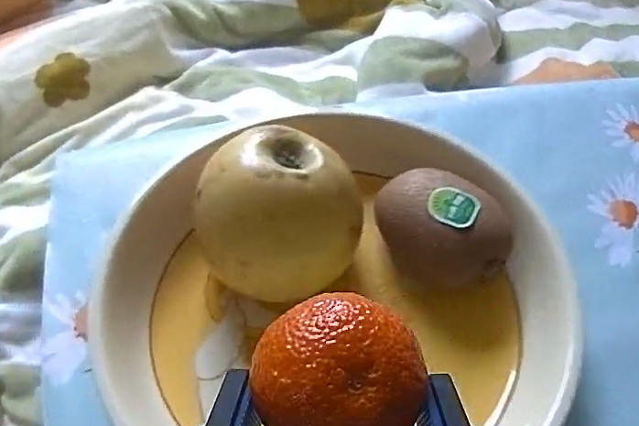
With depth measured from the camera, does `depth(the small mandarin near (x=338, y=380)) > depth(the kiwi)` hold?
no
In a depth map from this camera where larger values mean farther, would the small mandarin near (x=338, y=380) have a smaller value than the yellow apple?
yes
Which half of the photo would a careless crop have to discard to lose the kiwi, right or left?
right
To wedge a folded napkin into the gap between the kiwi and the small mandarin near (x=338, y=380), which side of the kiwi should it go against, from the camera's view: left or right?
left
